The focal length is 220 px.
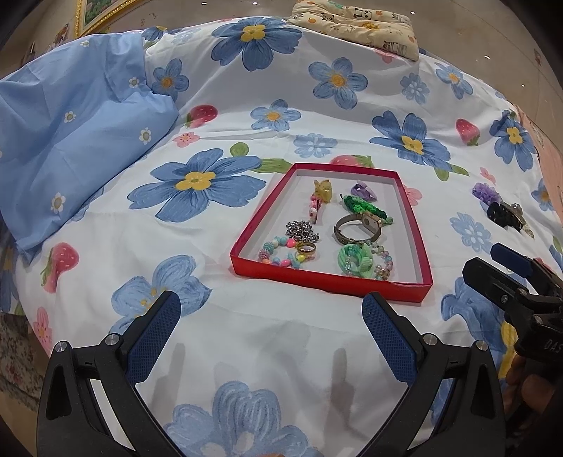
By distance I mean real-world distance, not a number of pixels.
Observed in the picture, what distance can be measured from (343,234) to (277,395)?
0.22 m

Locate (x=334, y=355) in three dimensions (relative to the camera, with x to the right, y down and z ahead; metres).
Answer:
(0.043, 0.085, 0.127)

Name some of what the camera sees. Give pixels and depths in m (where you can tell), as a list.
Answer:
- gold ring (305, 249)
- watch (355, 226): 0.289 m
- light blue pillow (77, 148)
- purple scrunchie (485, 192)
- red tray (328, 282): 0.194 m
- black scrunchie (501, 212)

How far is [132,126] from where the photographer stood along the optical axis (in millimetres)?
469

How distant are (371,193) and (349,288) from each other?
210mm

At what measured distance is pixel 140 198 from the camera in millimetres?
372

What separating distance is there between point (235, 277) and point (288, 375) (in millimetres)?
120

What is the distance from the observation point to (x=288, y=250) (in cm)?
26.4

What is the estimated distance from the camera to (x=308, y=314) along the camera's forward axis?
6.05 inches

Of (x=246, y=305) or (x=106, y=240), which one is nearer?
(x=246, y=305)

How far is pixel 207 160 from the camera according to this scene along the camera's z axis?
47.5 centimetres

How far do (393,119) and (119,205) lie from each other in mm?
766

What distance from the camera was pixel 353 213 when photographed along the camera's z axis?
0.29 m

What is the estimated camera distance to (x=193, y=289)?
6.61 inches

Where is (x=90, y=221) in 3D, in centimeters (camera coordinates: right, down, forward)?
(-34.8, -1.9, 31.2)

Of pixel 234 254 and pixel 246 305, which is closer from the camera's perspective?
pixel 246 305

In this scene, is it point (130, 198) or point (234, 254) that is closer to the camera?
point (234, 254)

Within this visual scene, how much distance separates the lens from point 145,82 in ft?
1.86
